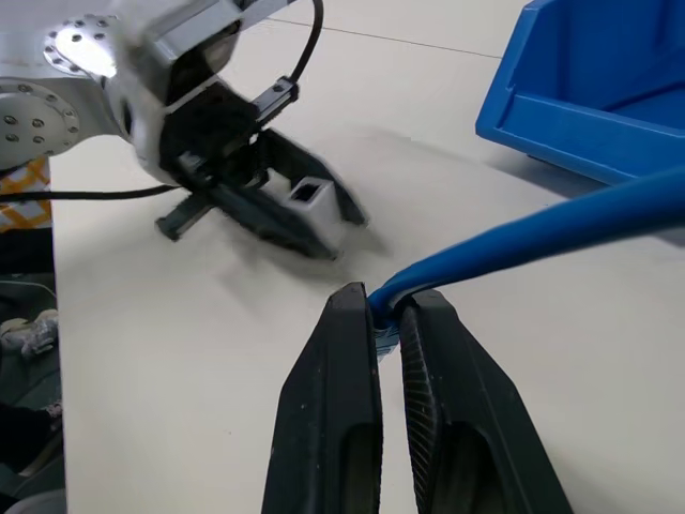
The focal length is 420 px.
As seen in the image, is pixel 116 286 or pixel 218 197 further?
pixel 116 286

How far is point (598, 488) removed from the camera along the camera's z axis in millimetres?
132

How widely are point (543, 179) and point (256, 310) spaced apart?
0.570 ft

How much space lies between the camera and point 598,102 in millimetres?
246

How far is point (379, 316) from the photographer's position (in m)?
0.090

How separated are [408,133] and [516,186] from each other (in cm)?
9.6

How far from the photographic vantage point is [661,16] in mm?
244

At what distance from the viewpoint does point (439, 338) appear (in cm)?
7.3

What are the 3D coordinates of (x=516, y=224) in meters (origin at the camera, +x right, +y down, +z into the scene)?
(0.026, -0.005, 0.061)

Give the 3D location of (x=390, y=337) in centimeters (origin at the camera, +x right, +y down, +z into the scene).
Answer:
(1.2, 1.8, 9.8)

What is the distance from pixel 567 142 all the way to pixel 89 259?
12.94 inches

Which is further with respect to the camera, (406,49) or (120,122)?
(406,49)

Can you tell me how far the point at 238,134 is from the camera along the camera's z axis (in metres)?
0.209

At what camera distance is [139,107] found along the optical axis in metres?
0.191

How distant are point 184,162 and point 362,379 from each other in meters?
0.172

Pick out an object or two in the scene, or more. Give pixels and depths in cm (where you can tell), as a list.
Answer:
- coupler (307, 197): 21.3 cm
- cable (535, 235)

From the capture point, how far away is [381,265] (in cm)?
22.4

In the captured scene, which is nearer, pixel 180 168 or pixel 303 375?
pixel 303 375
